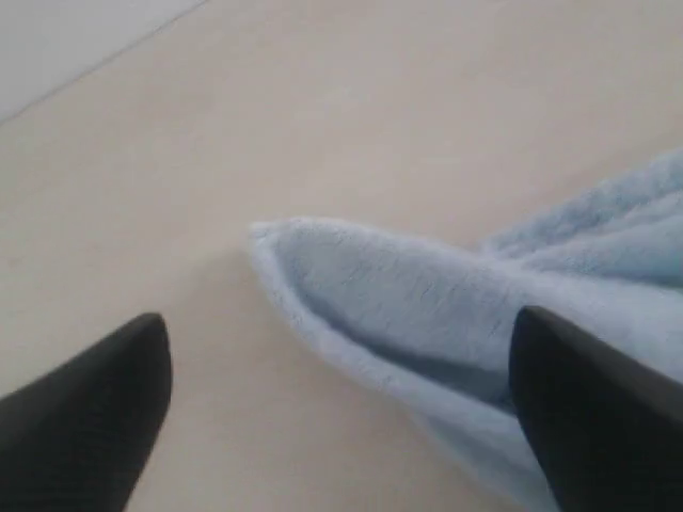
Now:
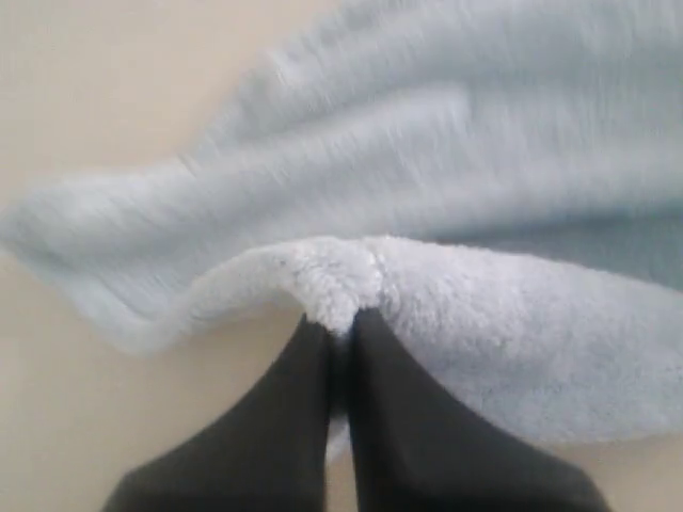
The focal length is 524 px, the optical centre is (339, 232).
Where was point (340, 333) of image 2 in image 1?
moved
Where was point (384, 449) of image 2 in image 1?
on the gripper
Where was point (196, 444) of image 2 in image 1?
on the gripper
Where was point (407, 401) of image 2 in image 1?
on the gripper
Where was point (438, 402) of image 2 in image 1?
on the gripper
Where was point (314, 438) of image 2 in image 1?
on the gripper
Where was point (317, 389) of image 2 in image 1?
on the gripper
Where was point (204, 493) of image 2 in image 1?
on the gripper
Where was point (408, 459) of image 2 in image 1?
on the gripper
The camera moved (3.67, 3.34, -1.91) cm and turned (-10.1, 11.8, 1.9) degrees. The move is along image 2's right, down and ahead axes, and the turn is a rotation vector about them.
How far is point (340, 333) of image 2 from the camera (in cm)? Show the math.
Match in image 1: it moved, so can't triangulate
Depth ~ 11.1 cm
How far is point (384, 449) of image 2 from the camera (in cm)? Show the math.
Match in image 1: it moves with the camera, so can't triangulate
Depth ~ 6.5 cm
